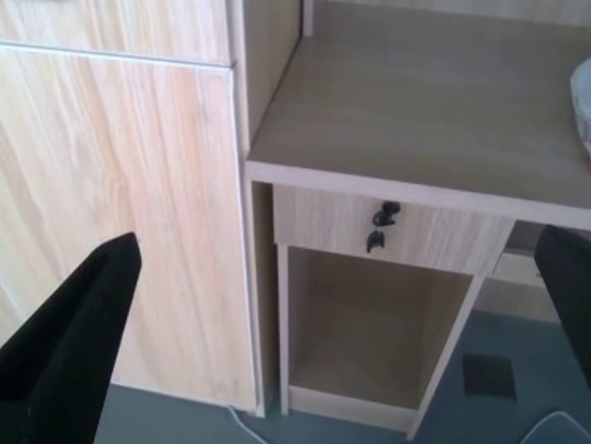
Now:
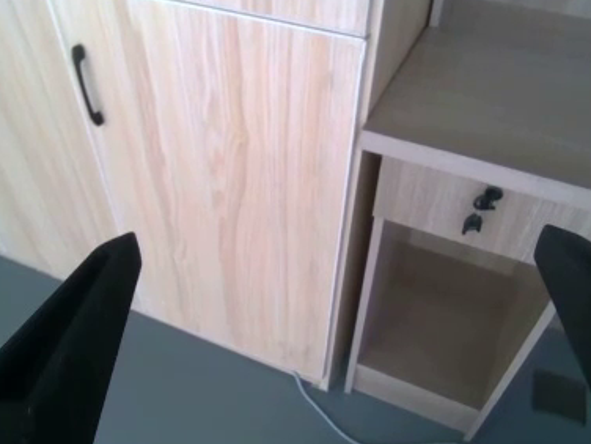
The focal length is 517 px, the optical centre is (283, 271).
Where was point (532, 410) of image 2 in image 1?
[464, 396]
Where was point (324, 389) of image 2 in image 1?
[261, 416]
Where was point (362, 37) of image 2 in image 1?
[227, 65]
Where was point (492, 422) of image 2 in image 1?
[430, 416]
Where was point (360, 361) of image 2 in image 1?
[292, 383]
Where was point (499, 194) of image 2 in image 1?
[396, 208]
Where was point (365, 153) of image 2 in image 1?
[254, 183]
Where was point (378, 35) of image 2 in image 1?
[244, 60]
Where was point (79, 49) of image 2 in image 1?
out of view
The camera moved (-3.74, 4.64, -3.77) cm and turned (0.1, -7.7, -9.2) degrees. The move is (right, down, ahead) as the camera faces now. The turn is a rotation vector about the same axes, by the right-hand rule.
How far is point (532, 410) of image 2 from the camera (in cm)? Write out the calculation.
Same point in image 1: (464, 396)
Lens distortion: small
Corrected for the turn = (464, 396) rotated by (-0.1, 7.7, 9.2) degrees = (522, 439)
Parallax in y = 439 - 410 = 29 px
Pixels from centre = 439 - 271 = 168 px
Depth = (focal length * move down - pixels from centre * move ahead) / parallax = (517 * 4.64 - 168 * (-3.77)) / 29 = (2398.88 - (-633.36)) / 29 = 3032.24 / 29 = 104.6 cm
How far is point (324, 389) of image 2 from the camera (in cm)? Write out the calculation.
Same point in image 1: (261, 416)
Lens distortion: small
Corrected for the turn = (261, 416) rotated by (-0.1, 7.7, 9.2) degrees = (307, 417)
Parallax in y = 417 - 389 = 28 px
Pixels from centre = 417 - 271 = 146 px
Depth = (focal length * move down - pixels from centre * move ahead) / parallax = (517 * 4.64 - 146 * (-3.77)) / 28 = (2398.88 - (-550.42)) / 28 = 2949.3 / 28 = 105.3 cm
